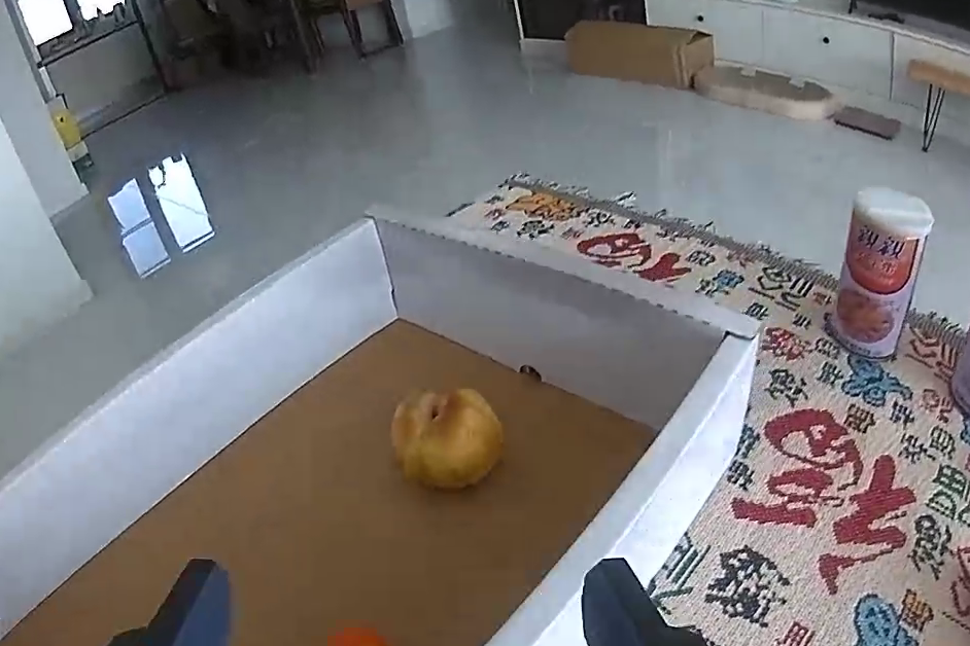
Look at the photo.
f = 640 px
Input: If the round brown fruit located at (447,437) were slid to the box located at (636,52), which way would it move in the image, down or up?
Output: up
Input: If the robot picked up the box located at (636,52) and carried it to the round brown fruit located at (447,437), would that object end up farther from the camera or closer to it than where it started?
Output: closer
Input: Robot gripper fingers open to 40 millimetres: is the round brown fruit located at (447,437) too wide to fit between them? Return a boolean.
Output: true
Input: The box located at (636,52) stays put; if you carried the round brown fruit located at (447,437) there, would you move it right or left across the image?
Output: right
